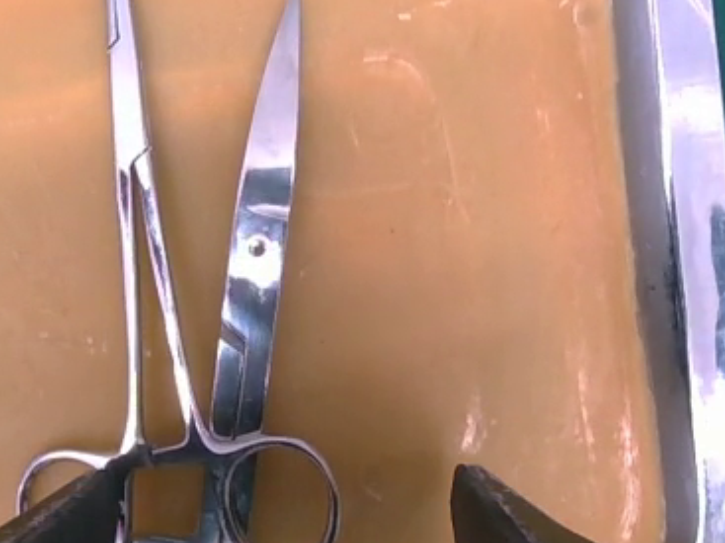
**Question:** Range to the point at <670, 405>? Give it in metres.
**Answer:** about 0.16m

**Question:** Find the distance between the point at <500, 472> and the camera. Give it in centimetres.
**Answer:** about 16cm

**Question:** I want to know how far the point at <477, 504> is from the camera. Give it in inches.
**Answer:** about 5in

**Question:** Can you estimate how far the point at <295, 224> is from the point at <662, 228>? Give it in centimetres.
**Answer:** about 7cm

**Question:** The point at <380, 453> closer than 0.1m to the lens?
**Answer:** no

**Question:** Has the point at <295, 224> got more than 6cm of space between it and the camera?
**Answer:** yes

